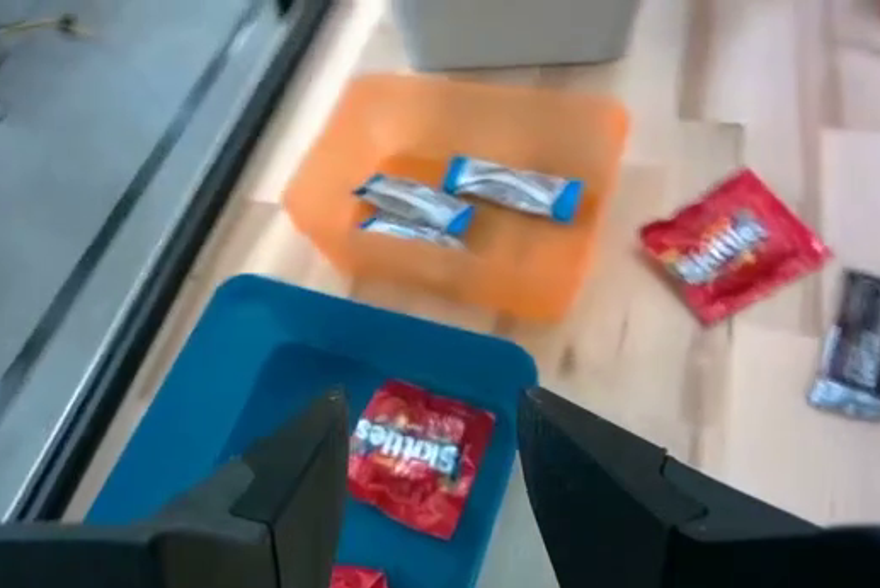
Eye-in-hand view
1. If an outpainting tool extended the scene outward past the packet at pixel (419, 442), away from the dark brown candy wrapper at pixel (850, 391), which border would grow, left or right?
1. left
2. right
1
2. Which way would a fan aimed from the packet at pixel (419, 442) at the dark brown candy wrapper at pixel (850, 391) push the air, left or right as seen by the camera?
1. right
2. left
1
